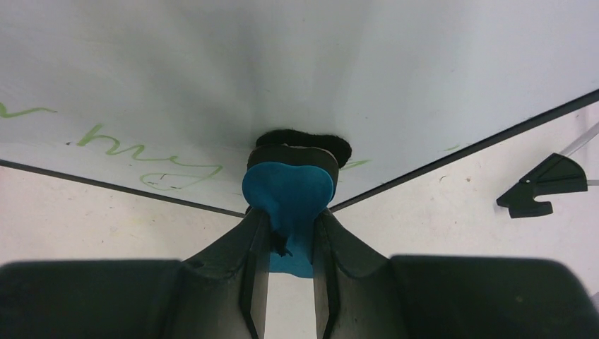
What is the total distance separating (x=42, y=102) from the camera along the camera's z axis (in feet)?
0.337

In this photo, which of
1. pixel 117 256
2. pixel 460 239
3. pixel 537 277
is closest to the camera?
pixel 537 277

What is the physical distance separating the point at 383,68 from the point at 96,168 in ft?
0.459

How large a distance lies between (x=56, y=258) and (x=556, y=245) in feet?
1.548

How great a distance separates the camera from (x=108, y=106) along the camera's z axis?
0.105 m

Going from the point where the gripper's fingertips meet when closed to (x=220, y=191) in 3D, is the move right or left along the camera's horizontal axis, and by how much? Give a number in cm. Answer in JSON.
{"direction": "left", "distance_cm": 4.0}

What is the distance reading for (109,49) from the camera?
0.272 ft

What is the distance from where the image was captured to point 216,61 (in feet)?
0.283

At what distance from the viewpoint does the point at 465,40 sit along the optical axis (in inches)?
3.03

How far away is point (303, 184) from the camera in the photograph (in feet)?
0.368

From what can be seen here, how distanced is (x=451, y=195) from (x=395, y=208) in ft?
0.180

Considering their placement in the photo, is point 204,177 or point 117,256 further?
point 117,256

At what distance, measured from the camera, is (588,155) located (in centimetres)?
30.0

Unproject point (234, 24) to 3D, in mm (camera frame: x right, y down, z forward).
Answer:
(-16, -36, 75)

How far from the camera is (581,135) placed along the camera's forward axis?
28.6 cm

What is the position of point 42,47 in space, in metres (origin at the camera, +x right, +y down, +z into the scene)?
(-0.069, -0.033, 0.082)

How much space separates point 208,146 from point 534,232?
1.179ft

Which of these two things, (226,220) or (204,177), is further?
(226,220)

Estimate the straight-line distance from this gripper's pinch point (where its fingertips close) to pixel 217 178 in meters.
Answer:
0.041

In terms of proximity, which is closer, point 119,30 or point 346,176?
point 119,30

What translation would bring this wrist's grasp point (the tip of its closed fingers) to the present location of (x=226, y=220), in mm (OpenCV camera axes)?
(-45, 17, 58)

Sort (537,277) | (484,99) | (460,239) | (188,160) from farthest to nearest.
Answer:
(460,239) → (188,160) → (484,99) → (537,277)

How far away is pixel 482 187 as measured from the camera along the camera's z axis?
0.273 metres

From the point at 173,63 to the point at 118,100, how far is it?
0.097ft

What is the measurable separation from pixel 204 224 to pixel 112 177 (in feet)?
0.217

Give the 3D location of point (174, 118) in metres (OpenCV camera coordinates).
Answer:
(-0.045, -0.018, 0.111)

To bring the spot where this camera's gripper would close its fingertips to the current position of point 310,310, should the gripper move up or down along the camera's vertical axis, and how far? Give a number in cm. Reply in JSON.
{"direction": "down", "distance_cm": 10.4}
